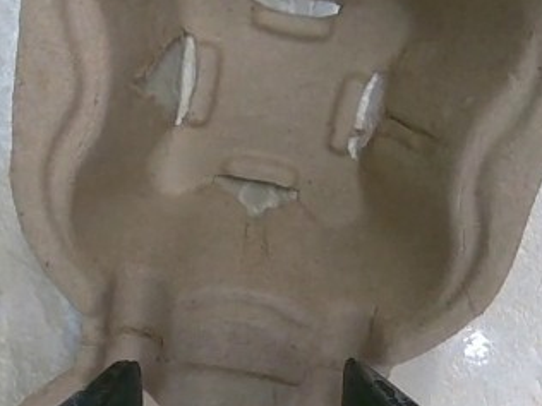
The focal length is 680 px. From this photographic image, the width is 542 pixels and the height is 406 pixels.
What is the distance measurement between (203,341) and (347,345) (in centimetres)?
3.2

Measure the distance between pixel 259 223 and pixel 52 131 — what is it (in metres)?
0.063

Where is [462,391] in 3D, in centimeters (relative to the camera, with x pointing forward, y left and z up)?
(20.1, -5.8, -5.7)

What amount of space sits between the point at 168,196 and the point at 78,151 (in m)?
0.042

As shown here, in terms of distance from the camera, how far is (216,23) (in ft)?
0.551

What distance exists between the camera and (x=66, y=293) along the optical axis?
138 mm

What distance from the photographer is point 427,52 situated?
15.9 cm

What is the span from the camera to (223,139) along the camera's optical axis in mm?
176

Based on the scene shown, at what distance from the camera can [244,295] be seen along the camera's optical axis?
0.145 metres

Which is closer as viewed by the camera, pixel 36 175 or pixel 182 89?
pixel 36 175

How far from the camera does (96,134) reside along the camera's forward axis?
134 mm

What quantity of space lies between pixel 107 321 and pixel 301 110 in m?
0.073

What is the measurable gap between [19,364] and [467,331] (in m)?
0.132

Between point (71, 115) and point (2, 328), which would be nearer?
point (71, 115)

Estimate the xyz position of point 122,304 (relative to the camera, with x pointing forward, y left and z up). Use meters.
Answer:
(0.141, 0.031, -0.021)

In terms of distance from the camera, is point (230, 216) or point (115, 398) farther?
point (230, 216)

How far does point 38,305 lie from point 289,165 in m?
0.080

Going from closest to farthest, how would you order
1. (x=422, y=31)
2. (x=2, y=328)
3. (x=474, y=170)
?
(x=474, y=170) → (x=422, y=31) → (x=2, y=328)

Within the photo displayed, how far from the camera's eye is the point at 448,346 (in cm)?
19.7

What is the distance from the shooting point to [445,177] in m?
0.142

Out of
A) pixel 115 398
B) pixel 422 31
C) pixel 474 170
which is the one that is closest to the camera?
pixel 115 398

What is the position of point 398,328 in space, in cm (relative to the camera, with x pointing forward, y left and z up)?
(14.3, -2.7, -2.7)

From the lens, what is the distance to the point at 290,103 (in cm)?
17.4
